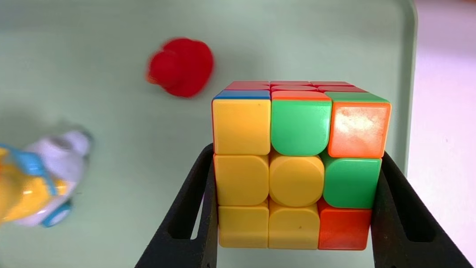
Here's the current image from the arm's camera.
[request] For a two-finger grasp, how wide is the puzzle cube at pixel (296, 167) (millimeters)? Format: JSON
[reply] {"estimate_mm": 20}
[request] Depth reading at the puzzle cube at pixel (296, 167) (millimeters)? Format: JSON
[reply] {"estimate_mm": 106}
